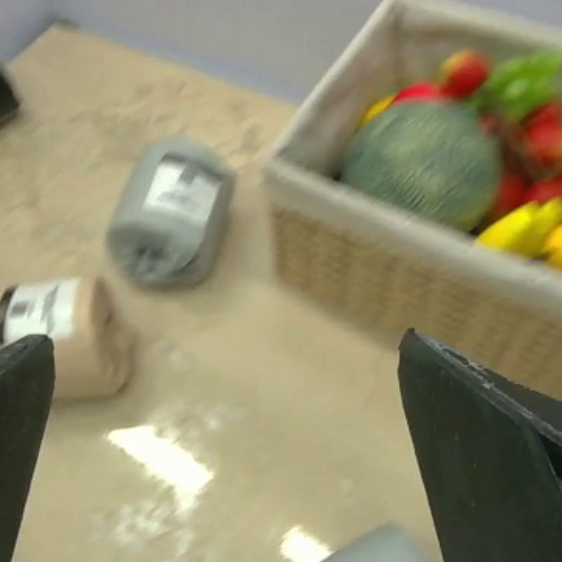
Someone directly behind the camera, looking where it looks, wants to face the green fruit near x=424, y=158. Should they turn left or right?
1: left
2: right
2
Pushing the tan roll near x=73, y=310 over toward the green fruit near x=424, y=158: right or left, camera view?
1: right
2: left
1
To move the tan roll toward the middle of the image, do I slide it left or right?
1: right
2: left
1
